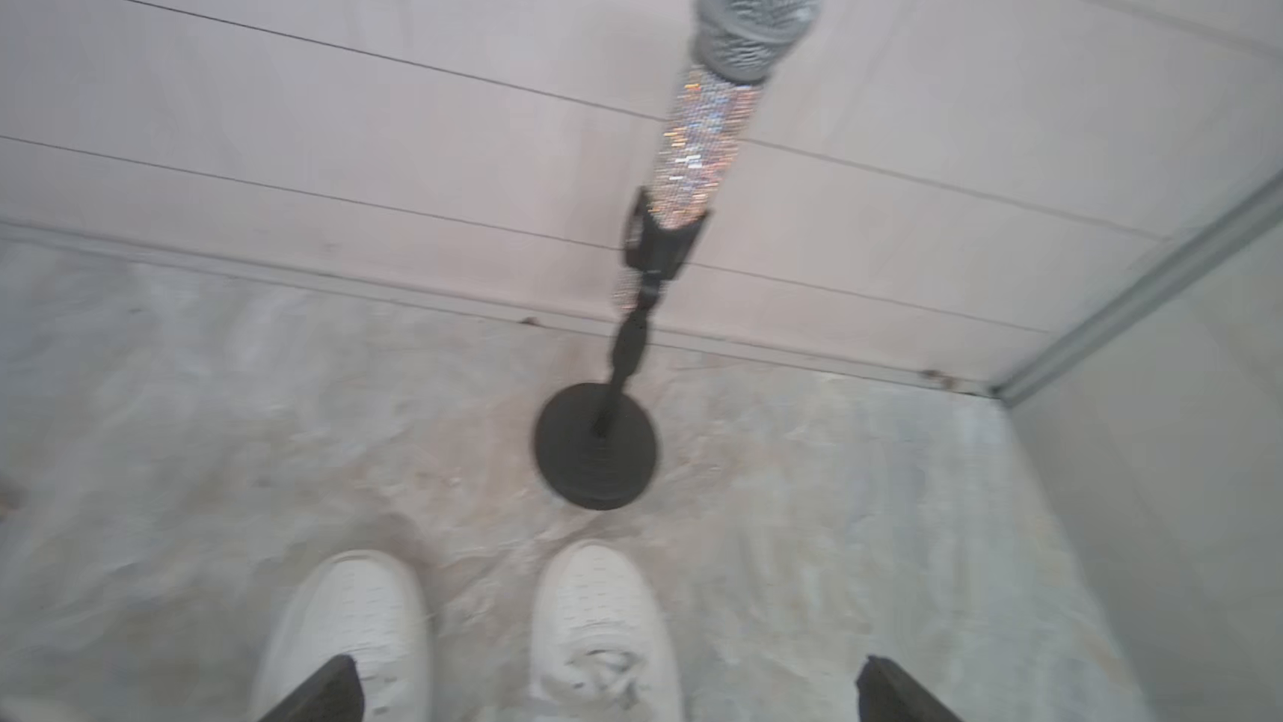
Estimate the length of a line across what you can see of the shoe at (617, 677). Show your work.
True size ≈ 9.6 cm
Endpoints: (530, 682), (678, 675)
Apparent size = √((678 - 530)² + (682 - 675)²) = 148 px
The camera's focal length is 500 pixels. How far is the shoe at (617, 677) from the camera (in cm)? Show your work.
Depth = focal length · true size / apparent size = 500 · 9.6 / 148 = 32.4 cm
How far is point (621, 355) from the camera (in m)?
0.366
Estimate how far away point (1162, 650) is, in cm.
42.9
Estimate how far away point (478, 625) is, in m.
0.358
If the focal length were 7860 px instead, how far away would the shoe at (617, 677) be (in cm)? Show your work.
Depth = focal length · true size / apparent size = 7860 · 9.6 / 148 = 509.8 cm
